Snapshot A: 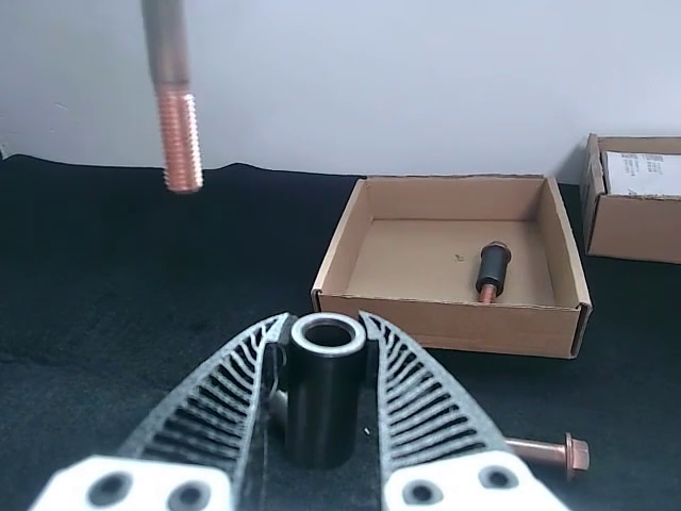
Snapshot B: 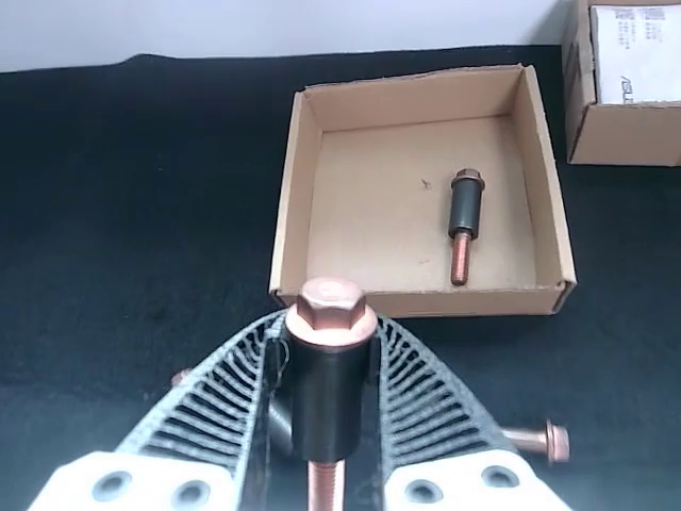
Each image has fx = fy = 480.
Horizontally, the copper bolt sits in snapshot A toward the right.
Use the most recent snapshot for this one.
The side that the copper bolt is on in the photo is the right.
